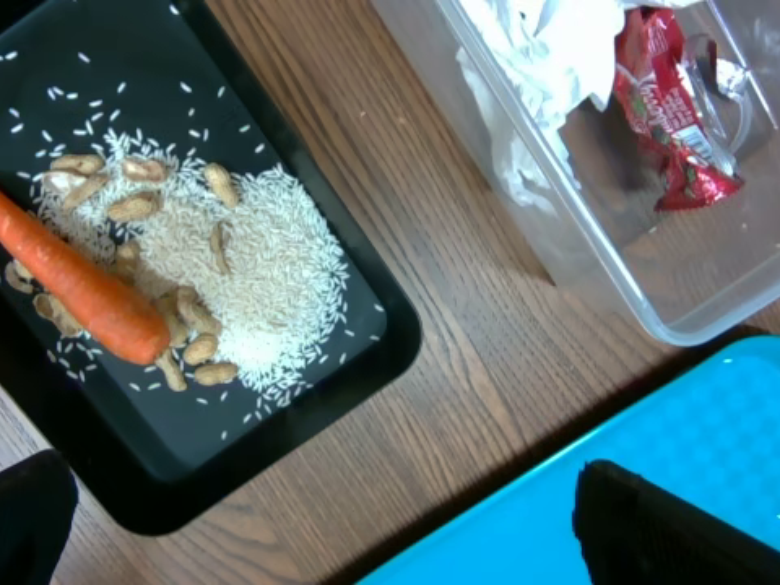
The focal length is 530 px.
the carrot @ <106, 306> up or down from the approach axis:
Down.
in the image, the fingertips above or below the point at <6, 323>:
Below.
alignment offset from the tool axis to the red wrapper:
15.8 centimetres right, 5.2 centimetres up.
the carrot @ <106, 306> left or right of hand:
Left.
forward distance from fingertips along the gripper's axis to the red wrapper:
20.3 centimetres.
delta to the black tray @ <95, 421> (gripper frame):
13.1 centimetres left, 12.3 centimetres down, 16.4 centimetres forward.
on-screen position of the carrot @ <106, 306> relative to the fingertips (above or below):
Above.
